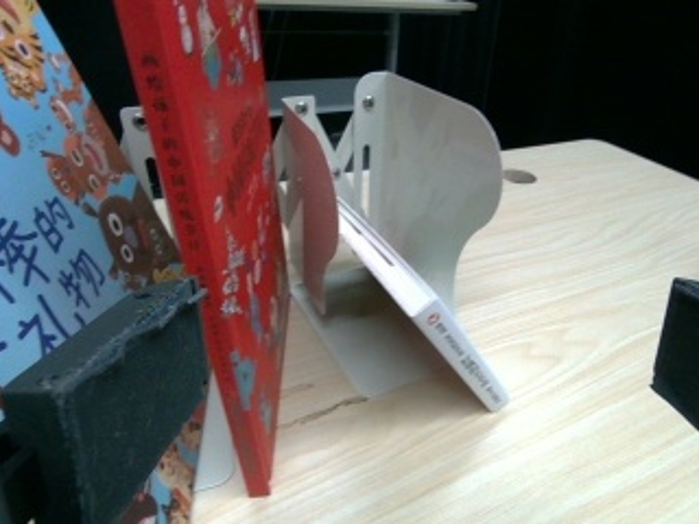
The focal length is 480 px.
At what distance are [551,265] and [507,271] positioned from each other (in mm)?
49

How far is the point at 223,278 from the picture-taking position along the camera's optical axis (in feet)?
0.587

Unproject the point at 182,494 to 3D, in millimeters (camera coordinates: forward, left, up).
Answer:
(244, 83, -117)

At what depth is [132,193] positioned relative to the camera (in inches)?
11.09

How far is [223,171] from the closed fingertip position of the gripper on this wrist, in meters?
0.107

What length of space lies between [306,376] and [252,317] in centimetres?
11.1

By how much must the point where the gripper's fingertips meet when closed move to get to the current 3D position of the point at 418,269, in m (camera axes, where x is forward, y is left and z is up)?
(0.234, -0.032, 0.002)

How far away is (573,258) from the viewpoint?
456 millimetres

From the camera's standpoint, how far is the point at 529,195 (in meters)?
0.573

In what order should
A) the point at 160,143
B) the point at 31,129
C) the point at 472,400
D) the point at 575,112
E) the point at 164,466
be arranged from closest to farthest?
the point at 160,143, the point at 31,129, the point at 164,466, the point at 472,400, the point at 575,112

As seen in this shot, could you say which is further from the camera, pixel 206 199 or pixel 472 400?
pixel 472 400

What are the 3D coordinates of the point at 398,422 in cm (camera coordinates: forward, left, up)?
(29.4, -3.1, -10.0)

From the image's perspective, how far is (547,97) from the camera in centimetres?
172.5

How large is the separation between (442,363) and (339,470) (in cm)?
10.8

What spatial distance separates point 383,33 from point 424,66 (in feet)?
1.699

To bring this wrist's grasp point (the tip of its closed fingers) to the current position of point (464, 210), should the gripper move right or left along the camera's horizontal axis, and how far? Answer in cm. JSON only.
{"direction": "right", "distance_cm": 5.0}

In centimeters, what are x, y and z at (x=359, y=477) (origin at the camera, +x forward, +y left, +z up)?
(26.4, -0.6, -12.0)

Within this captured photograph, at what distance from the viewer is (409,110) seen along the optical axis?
0.306 metres

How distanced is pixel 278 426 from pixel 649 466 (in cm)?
22.4

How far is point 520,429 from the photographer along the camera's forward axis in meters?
0.290

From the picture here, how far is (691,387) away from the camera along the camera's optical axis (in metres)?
0.080

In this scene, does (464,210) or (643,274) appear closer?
(464,210)

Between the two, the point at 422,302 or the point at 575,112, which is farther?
the point at 575,112

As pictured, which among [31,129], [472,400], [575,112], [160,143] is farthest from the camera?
[575,112]

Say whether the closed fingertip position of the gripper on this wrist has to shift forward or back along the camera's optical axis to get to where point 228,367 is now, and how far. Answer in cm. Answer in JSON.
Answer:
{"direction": "forward", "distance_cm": 8.2}

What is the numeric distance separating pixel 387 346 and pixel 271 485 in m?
0.127

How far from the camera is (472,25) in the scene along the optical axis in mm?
2559
